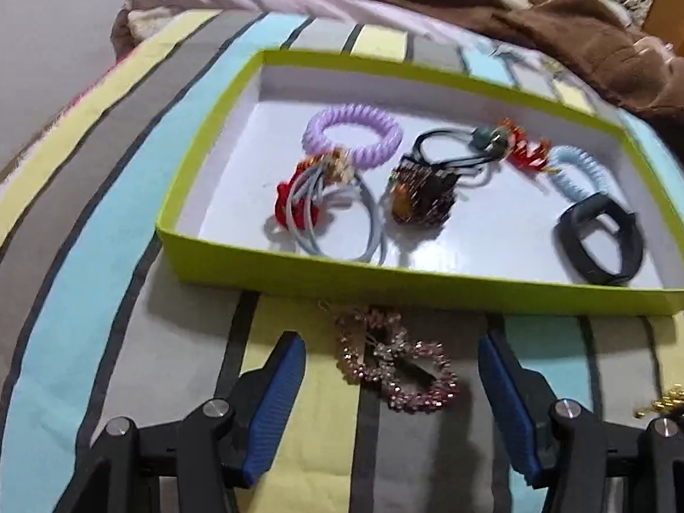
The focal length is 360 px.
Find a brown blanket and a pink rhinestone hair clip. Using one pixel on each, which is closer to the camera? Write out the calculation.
Brown blanket: at (573, 29), depth ≈ 53.5 cm
Pink rhinestone hair clip: at (380, 372), depth ≈ 12.5 cm
Comparison: 12.5 < 53.5
Closer to the camera: pink rhinestone hair clip
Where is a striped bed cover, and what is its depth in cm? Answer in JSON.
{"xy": [390, 512], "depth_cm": 9.4}
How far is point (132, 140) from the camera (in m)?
0.166
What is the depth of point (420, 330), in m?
0.138
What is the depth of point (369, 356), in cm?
12.8
